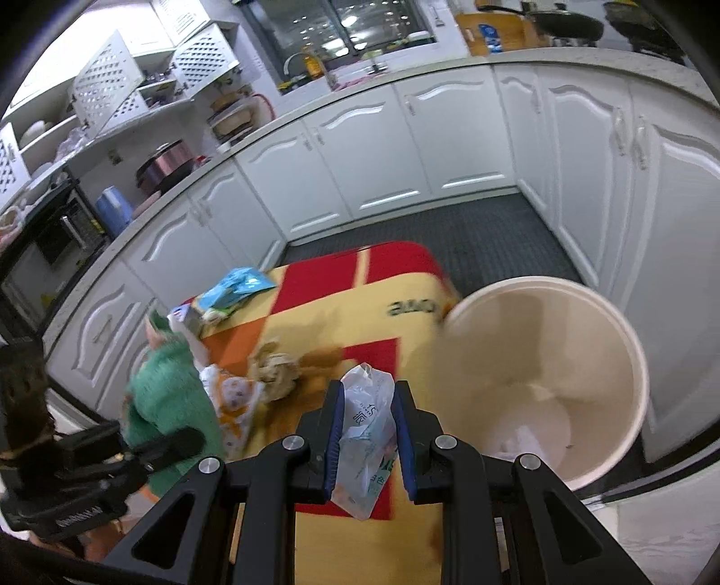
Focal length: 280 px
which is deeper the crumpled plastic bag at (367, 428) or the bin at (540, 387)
The bin is deeper.
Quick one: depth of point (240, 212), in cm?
126.3 cm.
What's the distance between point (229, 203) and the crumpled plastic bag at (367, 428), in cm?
I'd say 142.5 cm.
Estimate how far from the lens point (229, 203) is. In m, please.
Looks like 1.194 m.
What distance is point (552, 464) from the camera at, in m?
0.333 m from the camera.
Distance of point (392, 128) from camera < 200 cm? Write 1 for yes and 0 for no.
1
